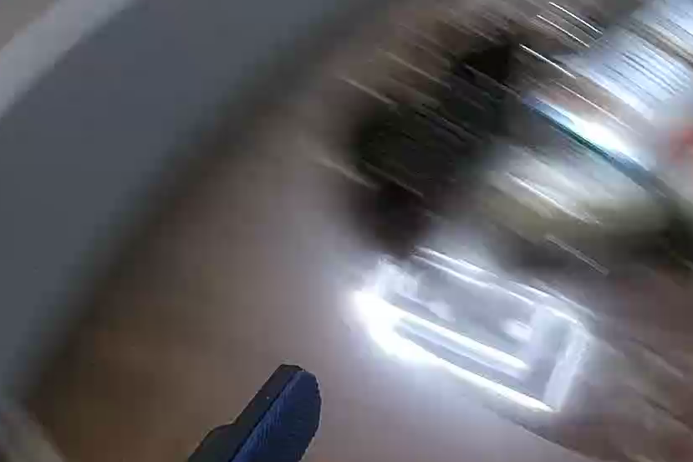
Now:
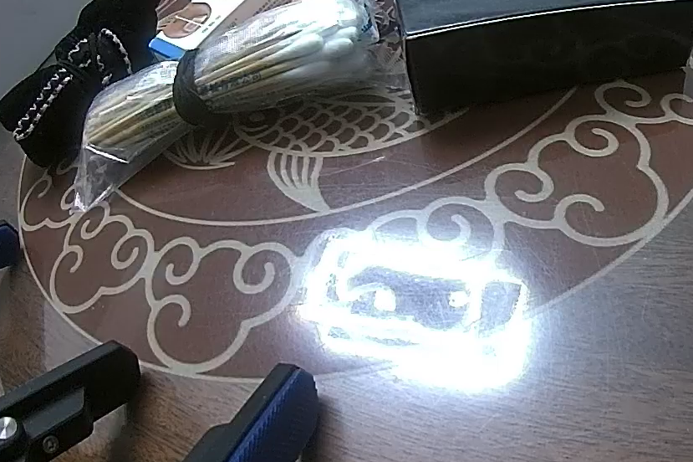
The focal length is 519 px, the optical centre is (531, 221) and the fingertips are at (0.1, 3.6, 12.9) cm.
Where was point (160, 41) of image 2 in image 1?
[556, 113]
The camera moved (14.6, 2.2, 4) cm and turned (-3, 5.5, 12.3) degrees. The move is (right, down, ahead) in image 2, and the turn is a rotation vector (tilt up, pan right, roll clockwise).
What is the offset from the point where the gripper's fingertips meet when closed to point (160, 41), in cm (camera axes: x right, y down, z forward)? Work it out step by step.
In image 1: (556, 113)
Lens distortion: too large to triangulate
Estimated depth ≈ 16.9 cm
Right of the camera ≈ -15.8 cm
Down from the camera ≈ -7.7 cm
Offset = (right, down, depth) − fingertips = (-15.8, -7.7, 16.9) − (0.1, 3.6, 12.9) = (-15.9, -11.3, 4.0) cm
Would the fingertips close on that exact spot? no
